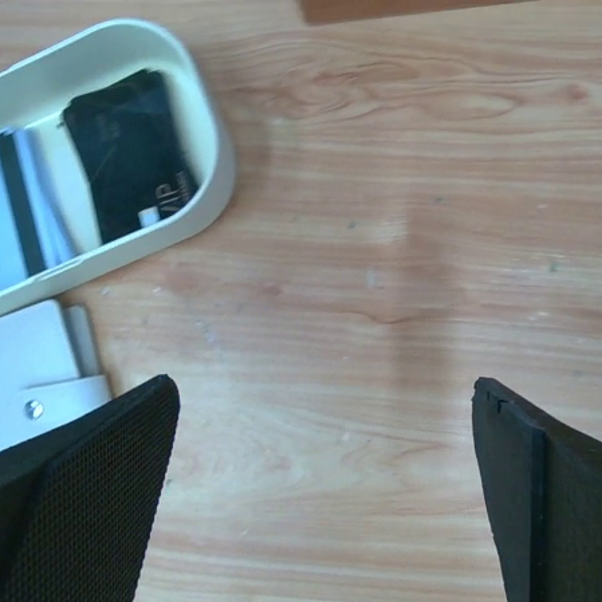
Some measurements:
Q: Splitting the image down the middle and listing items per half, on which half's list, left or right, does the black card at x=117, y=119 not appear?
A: right
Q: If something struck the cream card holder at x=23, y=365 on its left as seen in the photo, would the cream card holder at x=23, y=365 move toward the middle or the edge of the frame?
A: the middle
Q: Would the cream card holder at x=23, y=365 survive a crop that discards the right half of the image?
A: yes
